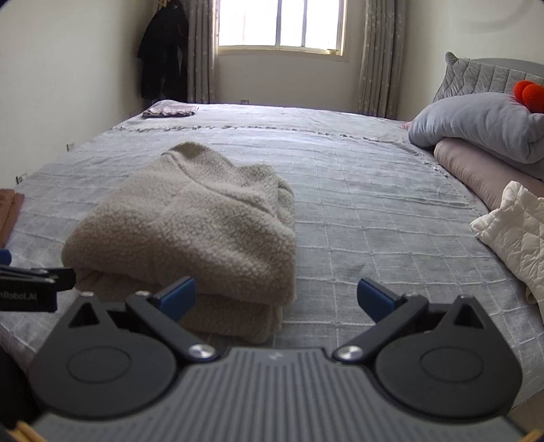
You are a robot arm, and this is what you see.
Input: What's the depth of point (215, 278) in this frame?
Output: 19.6 centimetres.
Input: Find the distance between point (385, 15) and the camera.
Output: 165.9 centimetres.
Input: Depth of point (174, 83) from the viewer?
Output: 203.7 centimetres.
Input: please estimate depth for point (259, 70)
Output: 221.0 centimetres.
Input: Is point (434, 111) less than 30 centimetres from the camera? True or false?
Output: False.
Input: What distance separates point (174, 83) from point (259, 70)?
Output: 84.9 centimetres.
